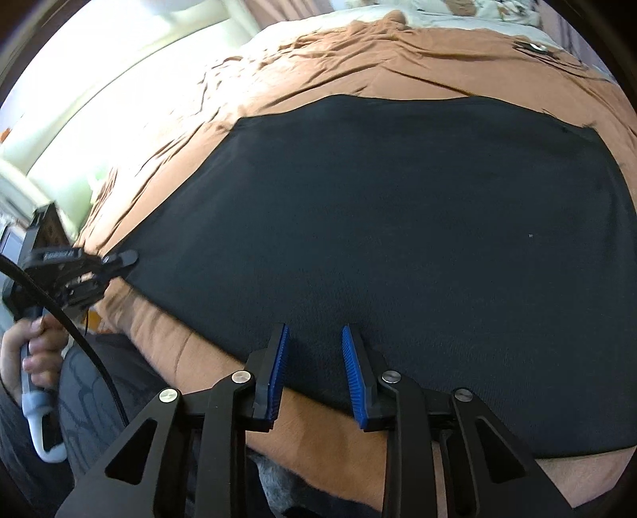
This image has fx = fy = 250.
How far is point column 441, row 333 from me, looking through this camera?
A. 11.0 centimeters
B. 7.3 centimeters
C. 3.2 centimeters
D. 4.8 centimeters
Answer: A
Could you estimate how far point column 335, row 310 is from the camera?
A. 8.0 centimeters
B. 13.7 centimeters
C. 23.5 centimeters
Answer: B
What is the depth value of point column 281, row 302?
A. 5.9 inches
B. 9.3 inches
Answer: A
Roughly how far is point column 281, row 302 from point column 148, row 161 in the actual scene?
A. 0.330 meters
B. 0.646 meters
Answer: B
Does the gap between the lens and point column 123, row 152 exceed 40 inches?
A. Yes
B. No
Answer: B
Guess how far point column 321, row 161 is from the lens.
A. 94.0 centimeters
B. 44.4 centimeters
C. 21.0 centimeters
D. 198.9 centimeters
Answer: C
